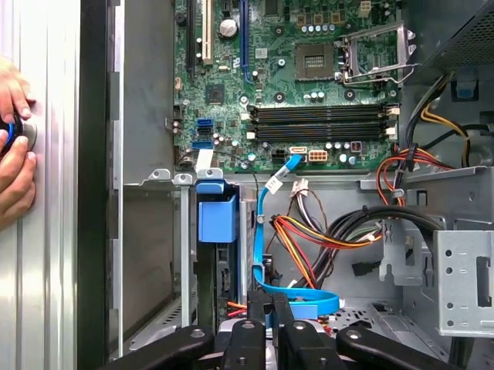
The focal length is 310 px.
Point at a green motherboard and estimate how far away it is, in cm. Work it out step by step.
Location: (265, 65)
Edge pixels: (174, 86), (396, 86)
Apparent size = 396 − 174 = 222 px
Physical size ≈ 24.1 cm
Depth = focal length × physical size ÷ apparent size = 310 × 24.1 ÷ 222 = 33.7 cm
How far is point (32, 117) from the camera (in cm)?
39.0
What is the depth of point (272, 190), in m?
0.281
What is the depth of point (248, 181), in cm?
34.5
